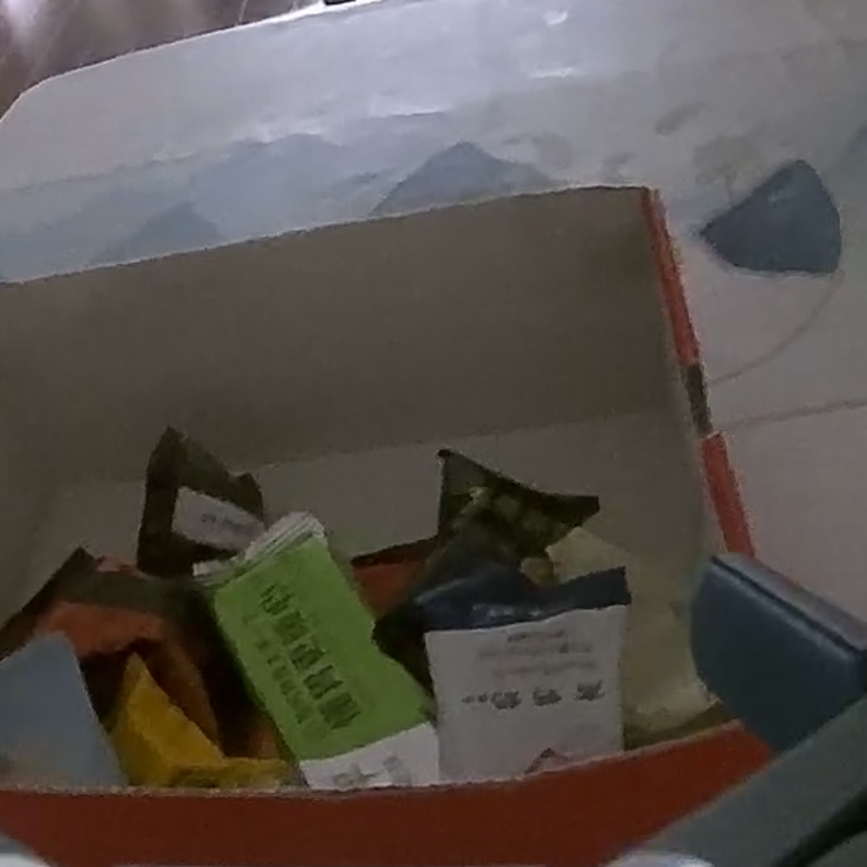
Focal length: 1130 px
Query: I'd like to know the width of the green packet. Report lengths in mm.
Result: 42 mm.
Query: So how far away from us is the green packet in this picture, in mm?
Result: 333 mm.
